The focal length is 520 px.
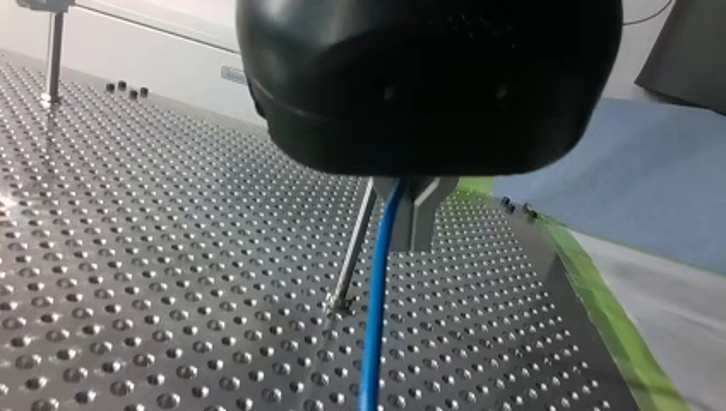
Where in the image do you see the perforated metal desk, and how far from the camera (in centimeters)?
[129,257], 31.2 centimeters

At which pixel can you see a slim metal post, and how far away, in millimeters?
(355, 252), 319 millimeters

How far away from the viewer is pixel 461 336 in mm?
340

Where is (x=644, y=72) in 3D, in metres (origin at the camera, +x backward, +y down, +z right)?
(-1.236, -0.353, 0.652)

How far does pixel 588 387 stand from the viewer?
0.328 m

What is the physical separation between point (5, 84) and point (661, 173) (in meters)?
1.000

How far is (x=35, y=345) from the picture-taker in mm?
227

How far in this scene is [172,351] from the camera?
25.0cm

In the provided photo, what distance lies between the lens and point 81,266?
292mm

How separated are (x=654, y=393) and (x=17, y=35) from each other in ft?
4.220

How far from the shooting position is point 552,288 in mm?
464

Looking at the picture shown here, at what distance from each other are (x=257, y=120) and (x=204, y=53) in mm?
173

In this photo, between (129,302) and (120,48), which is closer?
(129,302)

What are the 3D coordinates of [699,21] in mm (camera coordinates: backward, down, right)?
(-1134, -437, 721)

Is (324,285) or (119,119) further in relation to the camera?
(119,119)

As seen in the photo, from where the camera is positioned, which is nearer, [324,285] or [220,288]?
[220,288]

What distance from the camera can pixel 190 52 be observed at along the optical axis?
110.3 cm

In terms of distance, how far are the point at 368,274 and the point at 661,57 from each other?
1.138 metres

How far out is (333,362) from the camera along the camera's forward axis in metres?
0.276
